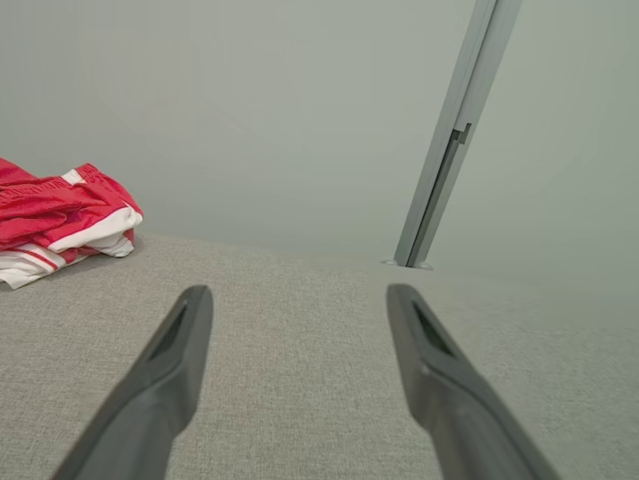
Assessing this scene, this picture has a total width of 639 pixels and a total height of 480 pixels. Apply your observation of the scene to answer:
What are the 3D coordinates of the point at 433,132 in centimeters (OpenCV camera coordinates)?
(19.2, -18.0, 75.8)

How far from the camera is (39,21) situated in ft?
2.125

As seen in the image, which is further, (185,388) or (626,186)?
(626,186)

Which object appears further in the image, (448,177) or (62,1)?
(448,177)

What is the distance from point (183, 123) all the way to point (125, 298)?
0.454m

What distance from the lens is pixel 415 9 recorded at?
26.94 inches

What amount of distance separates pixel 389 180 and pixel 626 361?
0.470 metres

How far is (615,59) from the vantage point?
2.414ft

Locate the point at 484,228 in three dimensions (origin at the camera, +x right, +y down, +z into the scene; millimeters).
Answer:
(313, -21, 842)

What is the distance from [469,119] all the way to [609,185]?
1.019 feet

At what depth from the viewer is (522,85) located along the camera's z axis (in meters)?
0.743

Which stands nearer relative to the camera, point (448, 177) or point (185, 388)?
point (185, 388)

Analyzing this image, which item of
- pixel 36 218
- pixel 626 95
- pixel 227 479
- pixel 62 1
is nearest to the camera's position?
pixel 227 479

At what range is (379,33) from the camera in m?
0.694

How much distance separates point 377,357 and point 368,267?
0.554 feet

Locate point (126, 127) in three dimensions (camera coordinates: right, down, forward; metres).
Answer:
(-0.313, -0.181, 0.716)

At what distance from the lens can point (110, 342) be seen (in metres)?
0.286

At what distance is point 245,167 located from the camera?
2.476 ft

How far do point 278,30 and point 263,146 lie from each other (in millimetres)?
177

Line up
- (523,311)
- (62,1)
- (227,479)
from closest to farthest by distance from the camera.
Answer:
(227,479) → (523,311) → (62,1)

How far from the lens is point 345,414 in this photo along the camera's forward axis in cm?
26.6

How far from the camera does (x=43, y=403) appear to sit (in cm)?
23.2

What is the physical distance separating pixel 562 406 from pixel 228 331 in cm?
25.1
